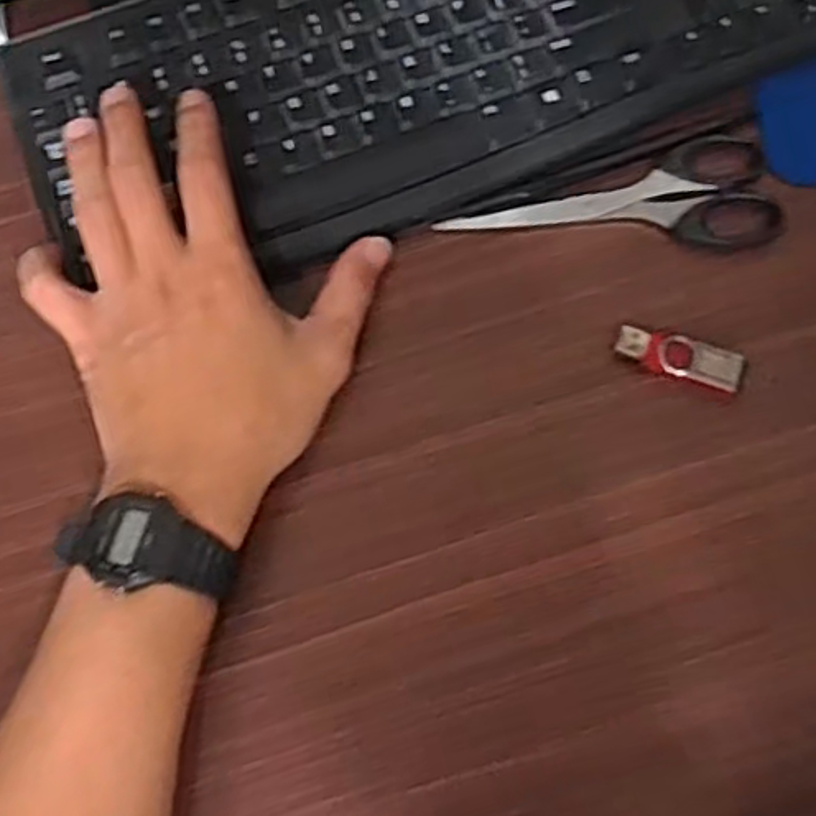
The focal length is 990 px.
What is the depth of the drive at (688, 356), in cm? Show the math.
Edges: (615, 340), (744, 376)
Real span ~ 5.7 cm
Span in pixels = sqrt((744 - 615)**2 + (376 - 340)**2) = 134 px
Depth = focal length * real span / span in pixels = 990 * 5.7 / 134 = 42.1 cm
